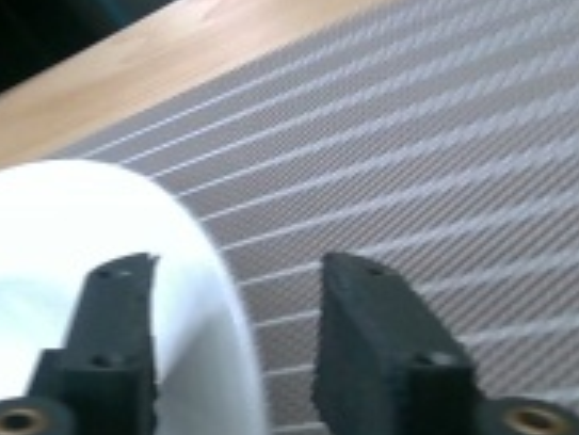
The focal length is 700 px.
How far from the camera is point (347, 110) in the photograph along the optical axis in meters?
0.188

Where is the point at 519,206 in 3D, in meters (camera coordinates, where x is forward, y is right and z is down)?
(0.144, 0.044, -0.002)

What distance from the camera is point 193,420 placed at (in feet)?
0.304

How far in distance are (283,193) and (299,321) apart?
41 mm

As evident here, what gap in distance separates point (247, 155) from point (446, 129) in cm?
5.5

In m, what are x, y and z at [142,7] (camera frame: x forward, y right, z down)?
(1.673, -0.357, -0.502)

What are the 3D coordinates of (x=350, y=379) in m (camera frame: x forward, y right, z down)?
(0.086, 0.007, 0.020)

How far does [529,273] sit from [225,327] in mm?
65

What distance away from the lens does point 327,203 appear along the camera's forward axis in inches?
6.67

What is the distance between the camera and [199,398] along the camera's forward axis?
0.305 ft

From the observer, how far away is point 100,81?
27.5 cm

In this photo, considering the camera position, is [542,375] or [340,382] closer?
[340,382]

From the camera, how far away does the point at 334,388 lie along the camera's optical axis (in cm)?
9.0

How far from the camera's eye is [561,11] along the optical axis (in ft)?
0.561

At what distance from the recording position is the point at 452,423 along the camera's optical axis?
7.5 cm

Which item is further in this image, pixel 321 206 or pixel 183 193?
pixel 183 193

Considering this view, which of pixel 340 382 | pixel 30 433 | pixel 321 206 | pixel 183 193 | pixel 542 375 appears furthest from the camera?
pixel 183 193

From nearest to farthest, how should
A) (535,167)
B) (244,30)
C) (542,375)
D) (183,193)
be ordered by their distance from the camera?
(542,375) → (535,167) → (183,193) → (244,30)

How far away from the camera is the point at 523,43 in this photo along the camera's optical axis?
0.564ft

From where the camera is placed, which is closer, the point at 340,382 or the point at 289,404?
the point at 340,382

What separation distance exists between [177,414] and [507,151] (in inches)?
3.69

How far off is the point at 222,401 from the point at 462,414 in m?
0.031

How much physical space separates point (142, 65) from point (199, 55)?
3.2 cm
